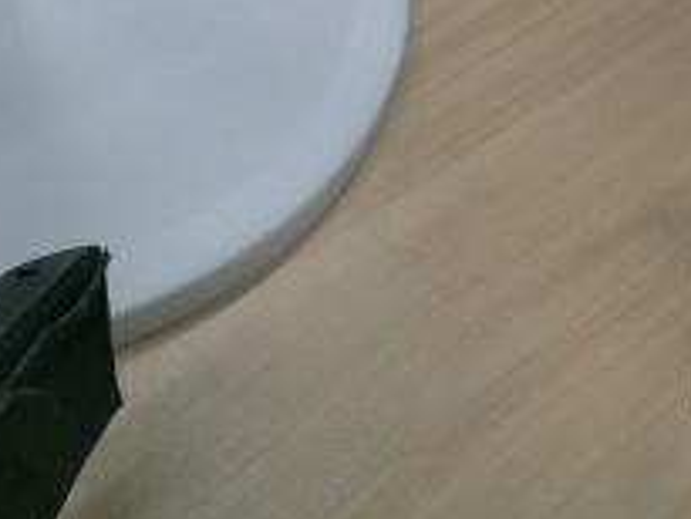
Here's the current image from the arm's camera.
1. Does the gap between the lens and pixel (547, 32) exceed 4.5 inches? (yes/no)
yes
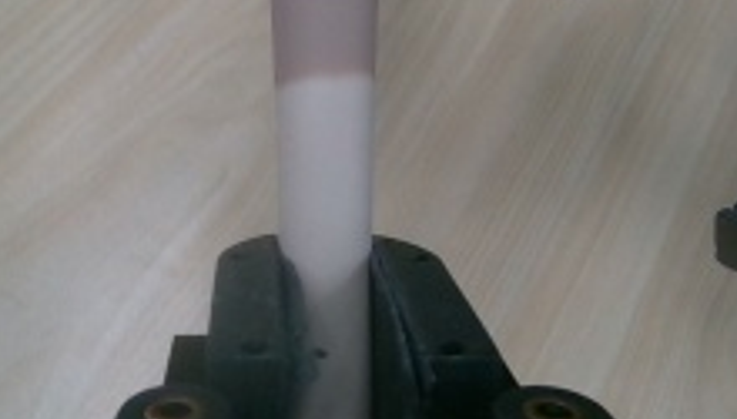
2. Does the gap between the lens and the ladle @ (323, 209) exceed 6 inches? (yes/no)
no
